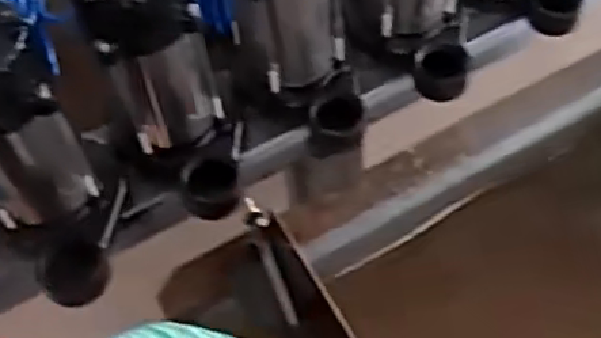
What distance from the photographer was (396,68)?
34.00 inches

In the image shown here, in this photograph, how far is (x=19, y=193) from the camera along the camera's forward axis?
727mm

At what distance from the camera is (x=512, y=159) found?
83.6 centimetres

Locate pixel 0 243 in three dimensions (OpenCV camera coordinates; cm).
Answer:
(-25.6, 6.3, 73.9)

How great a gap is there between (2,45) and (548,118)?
0.516 meters

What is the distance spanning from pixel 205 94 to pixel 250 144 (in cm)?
7.0

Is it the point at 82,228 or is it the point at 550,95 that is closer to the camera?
the point at 82,228

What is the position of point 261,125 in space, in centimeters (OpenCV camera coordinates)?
(-3.8, -4.3, 82.0)

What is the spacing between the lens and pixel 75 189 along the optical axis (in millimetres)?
755

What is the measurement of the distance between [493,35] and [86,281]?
0.491 m

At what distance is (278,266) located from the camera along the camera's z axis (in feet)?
2.346

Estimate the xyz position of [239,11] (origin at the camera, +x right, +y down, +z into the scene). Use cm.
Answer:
(-6.1, -15.7, 82.8)

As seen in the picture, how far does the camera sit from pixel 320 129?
787mm

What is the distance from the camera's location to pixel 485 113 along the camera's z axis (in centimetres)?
83.7

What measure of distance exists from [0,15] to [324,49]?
0.388 metres

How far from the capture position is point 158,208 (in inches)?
31.69

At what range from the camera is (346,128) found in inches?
30.66

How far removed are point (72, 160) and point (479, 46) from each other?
0.441m

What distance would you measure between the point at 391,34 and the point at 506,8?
0.476ft
